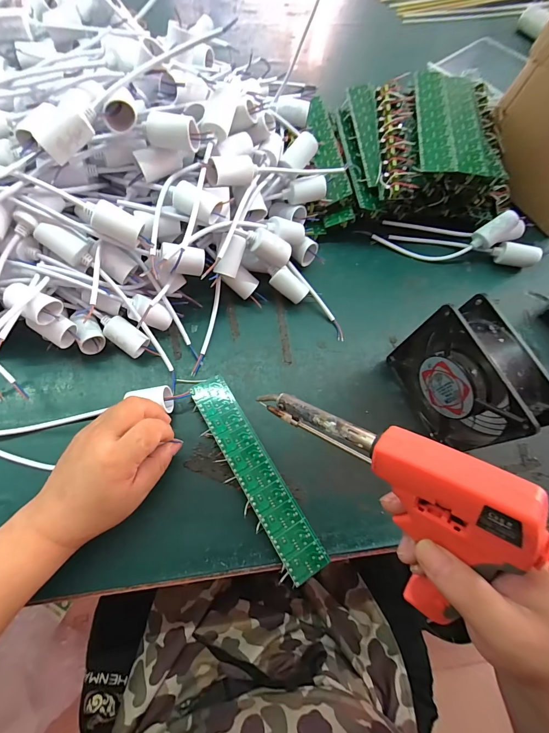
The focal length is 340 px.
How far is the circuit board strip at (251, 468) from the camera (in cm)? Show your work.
Edge pixels: (199, 382), (314, 575)
Real span ≈ 22.1 cm
Span in pixels = √((314 - 199)² + (575 - 382)²) = 225 px
Depth = focal length · real span / span in pixels = 340 · 22.1 / 225 = 33.4 cm
